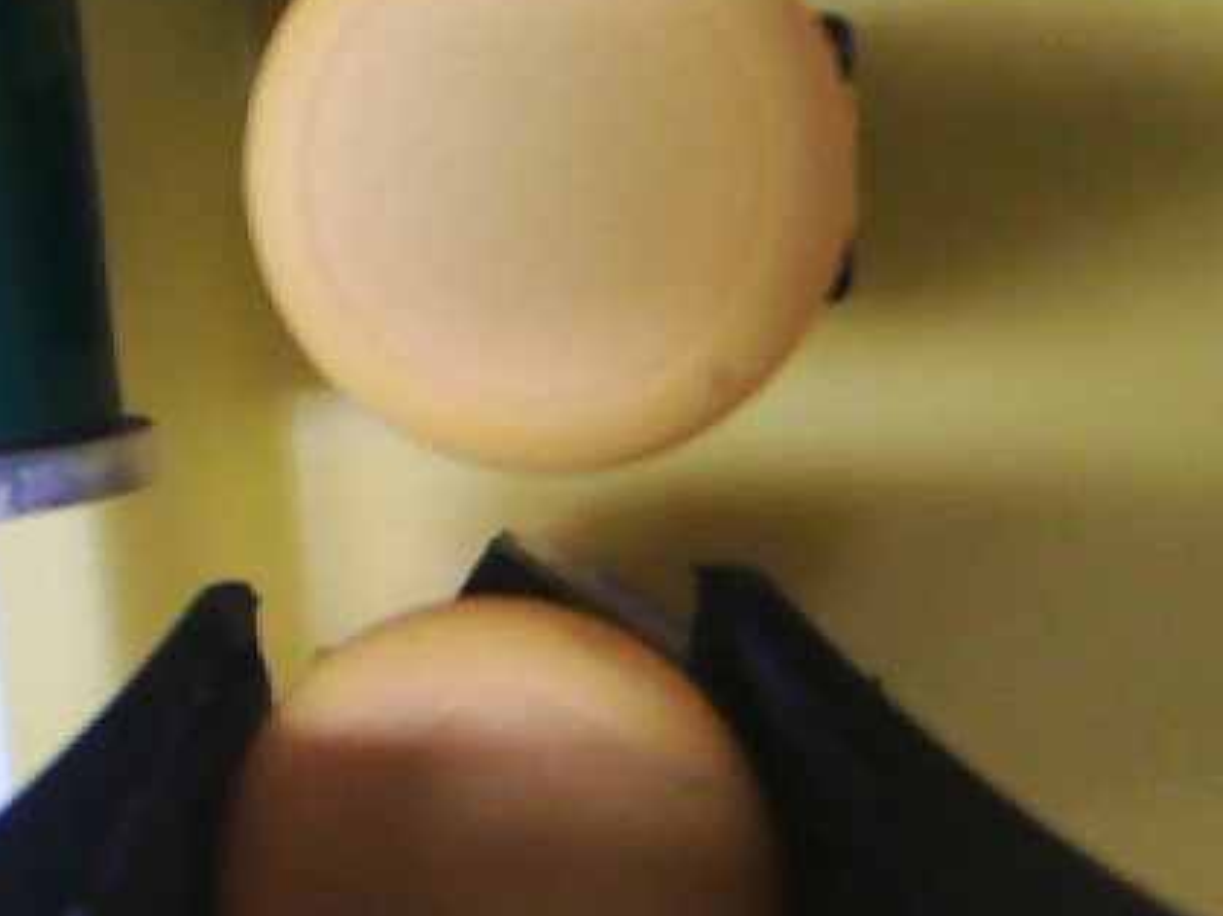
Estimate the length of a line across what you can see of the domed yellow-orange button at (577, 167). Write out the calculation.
Physical size ≈ 3.8 cm
Endpoints: (246, 167), (853, 167)
Apparent size = 853 − 246 = 607 px
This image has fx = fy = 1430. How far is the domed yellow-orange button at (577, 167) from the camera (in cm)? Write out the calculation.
Depth = focal length × physical size ÷ apparent size = 1430 × 3.8 ÷ 607 = 9.0 cm
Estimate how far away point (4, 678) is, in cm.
15.3
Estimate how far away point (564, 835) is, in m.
0.09
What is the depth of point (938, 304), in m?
0.16
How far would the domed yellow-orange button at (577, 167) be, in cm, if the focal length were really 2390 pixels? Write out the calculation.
Depth = focal length × physical size ÷ apparent size = 2390 × 3.8 ÷ 607 = 15.0 cm
